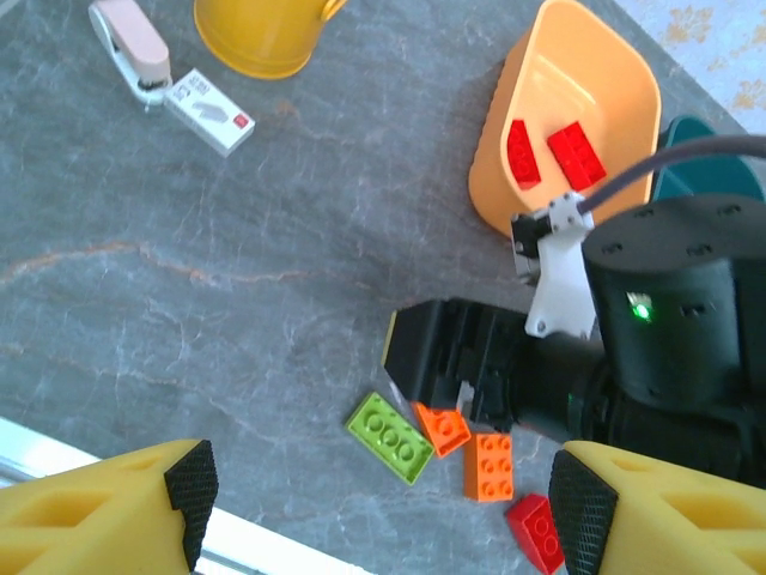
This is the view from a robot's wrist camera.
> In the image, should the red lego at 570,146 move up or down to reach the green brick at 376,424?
down
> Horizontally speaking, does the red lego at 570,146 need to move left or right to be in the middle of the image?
left
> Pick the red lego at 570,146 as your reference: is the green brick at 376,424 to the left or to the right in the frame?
left
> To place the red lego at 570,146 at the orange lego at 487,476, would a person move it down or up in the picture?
down
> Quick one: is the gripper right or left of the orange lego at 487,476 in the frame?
left
